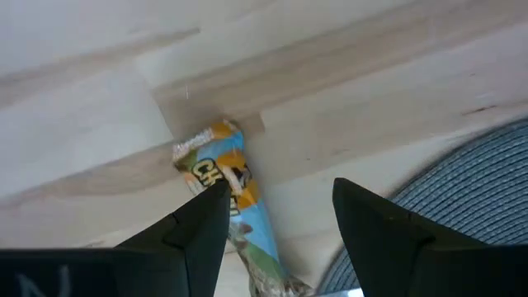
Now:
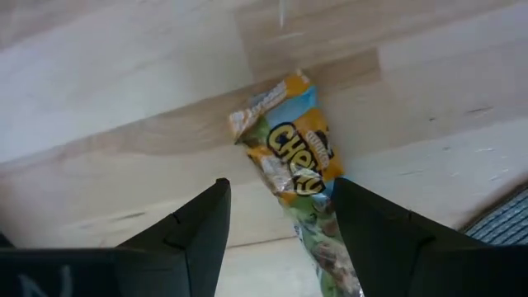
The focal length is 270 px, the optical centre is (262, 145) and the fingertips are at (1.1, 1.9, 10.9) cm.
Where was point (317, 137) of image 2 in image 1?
[232, 171]
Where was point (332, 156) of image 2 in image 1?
[245, 187]
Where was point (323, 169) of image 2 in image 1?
[238, 196]
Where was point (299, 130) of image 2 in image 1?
[218, 165]
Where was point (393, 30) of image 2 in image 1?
[268, 100]
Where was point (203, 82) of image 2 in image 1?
[135, 139]
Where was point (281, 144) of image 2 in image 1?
[203, 173]
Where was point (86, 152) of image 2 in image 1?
[41, 197]
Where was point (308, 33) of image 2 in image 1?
[209, 104]
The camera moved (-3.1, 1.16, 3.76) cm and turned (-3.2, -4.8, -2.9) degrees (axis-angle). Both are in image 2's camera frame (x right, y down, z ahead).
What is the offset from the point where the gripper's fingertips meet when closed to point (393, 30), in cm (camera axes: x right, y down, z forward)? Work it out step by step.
Match in image 1: (268, 100)
Lens distortion: small
With the camera's turn undone = (268, 100) rotated by (3.2, 4.8, 2.9) degrees = (294, 85)
Parallax in x = 294 - 393 = -99 px
Pixels from centre = 294 - 262 = 32 px
Depth = (focal length * move right - pixels from centre * move ahead) / parallax = (270 * (-3.1) - 32 * 3.76) / (-99) = (-837 - 120.32) / (-99) = -957.32 / (-99) = 9.7 cm
Right of the camera = (x - centre x) * depth / focal length = (393 - 262) * 9.7 / 270 = 4.7 cm
Down from the camera = (y - centre y) * depth / focal length = (30 - 145) * 9.7 / 270 = -4.1 cm
From the fingertips = (right, down, depth) - fingertips = (4.7, -4.1, 9.7) - (1.1, 1.9, 10.9) = (3.6, -6.0, -1.2) cm
Is that point where the fingertips would close? no
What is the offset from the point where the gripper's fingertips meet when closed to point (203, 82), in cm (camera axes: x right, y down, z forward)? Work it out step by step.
Match in image 1: (135, 139)
Lens distortion: small
With the camera's turn undone = (135, 139) rotated by (3.2, 4.8, 2.9) degrees = (162, 119)
Parallax in x = 162 - 203 = -41 px
Pixels from centre = 162 - 262 = -100 px
Depth = (focal length * move right - pixels from centre * move ahead) / parallax = (270 * (-3.1) - (-100) * 3.76) / (-41) = (-837 - (-376)) / (-41) = -461 / (-41) = 11.2 cm
Right of the camera = (x - centre x) * depth / focal length = (203 - 262) * 11.2 / 270 = -2.4 cm
Down from the camera = (y - centre y) * depth / focal length = (82 - 145) * 11.2 / 270 = -2.6 cm
From the fingertips = (right, down, depth) - fingertips = (-2.4, -2.6, 11.2) - (1.1, 1.9, 10.9) = (-3.5, -4.5, 0.3) cm
Is that point where the fingertips would close? no
